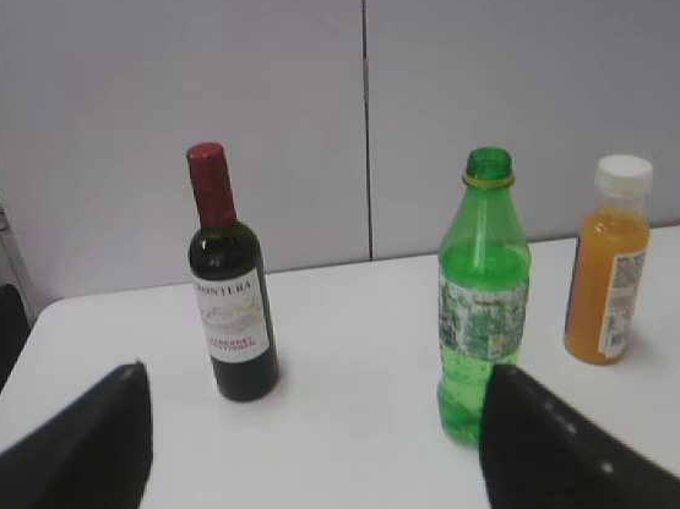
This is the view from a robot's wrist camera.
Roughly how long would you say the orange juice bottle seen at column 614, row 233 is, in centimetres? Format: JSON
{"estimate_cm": 19.3}
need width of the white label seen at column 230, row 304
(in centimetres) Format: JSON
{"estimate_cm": 5.3}
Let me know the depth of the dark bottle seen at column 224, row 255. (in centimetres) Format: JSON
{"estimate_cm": 48.5}
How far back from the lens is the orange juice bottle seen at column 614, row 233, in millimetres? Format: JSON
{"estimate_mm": 492}
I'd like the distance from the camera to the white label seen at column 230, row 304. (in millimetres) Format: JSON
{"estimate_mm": 498}
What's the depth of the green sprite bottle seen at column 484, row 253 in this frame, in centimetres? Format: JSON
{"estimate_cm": 39.9}
